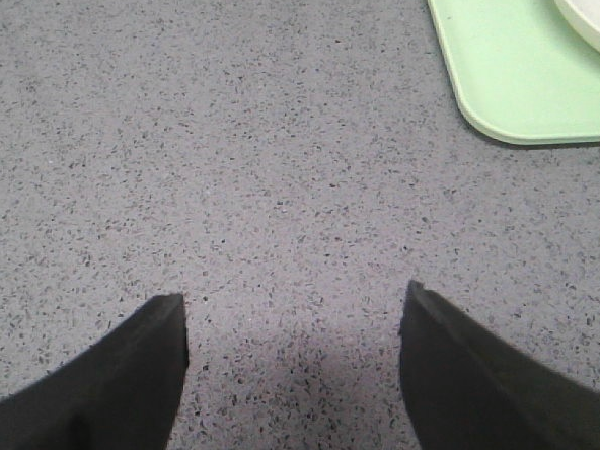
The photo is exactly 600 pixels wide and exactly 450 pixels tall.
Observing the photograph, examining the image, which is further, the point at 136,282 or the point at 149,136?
the point at 149,136

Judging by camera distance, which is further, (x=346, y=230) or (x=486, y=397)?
(x=346, y=230)

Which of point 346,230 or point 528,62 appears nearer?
point 346,230

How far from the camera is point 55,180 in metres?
0.277

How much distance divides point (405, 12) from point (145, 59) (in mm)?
184

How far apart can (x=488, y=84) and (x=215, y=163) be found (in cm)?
17.9

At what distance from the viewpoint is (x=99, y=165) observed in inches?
11.11

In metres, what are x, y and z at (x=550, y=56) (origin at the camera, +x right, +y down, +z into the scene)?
(0.165, -0.111, 0.329)

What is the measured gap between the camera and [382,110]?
305 millimetres

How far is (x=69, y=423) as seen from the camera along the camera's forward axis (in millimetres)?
68

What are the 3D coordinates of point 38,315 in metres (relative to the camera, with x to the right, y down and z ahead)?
(-0.125, 0.043, 0.239)

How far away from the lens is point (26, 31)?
13.29 inches

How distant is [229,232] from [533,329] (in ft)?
0.511

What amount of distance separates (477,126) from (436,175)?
4.0 centimetres

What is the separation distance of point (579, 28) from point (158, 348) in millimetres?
333

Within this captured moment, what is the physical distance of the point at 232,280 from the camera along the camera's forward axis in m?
0.249

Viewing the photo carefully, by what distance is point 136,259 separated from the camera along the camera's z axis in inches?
9.98

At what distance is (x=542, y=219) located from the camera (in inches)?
10.61

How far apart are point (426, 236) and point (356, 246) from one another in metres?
0.038

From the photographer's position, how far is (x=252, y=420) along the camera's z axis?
0.218 m

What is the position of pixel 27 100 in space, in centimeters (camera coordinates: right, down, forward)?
(-16.9, -7.7, 30.6)

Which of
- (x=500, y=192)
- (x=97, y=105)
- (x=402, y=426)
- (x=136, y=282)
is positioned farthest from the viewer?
(x=97, y=105)

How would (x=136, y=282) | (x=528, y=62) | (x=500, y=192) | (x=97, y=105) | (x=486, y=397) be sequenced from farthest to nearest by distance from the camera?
(x=528, y=62) → (x=97, y=105) → (x=500, y=192) → (x=136, y=282) → (x=486, y=397)
